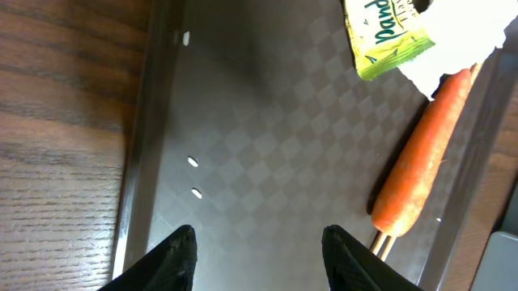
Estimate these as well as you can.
how do i move the hand so it points straight at the brown serving tray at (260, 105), left/right and up/down
A rough figure will do.
Right: 0 centimeters / up: 3 centimeters.
What vertical correction in the tool frame aligns the tool tip with the green-yellow foil wrapper? A rough figure will do.
Up: 6 centimeters.
distance left right from fingers to the carrot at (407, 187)? A rough figure will do.
Right: 11 centimeters.
The carrot — how far ahead of the fingertips along the approach axis? A rough figure will do.
Approx. 9 centimeters.
6 centimeters forward along the gripper axis — would that still leave it short of the green-yellow foil wrapper? Yes or no?
Yes.
Horizontal alignment with the green-yellow foil wrapper requires moving which way, left or right?
Right.
If the gripper moves 10 centimeters in the direction it points, is it still short of the brown serving tray, or not? Yes or no?
No.
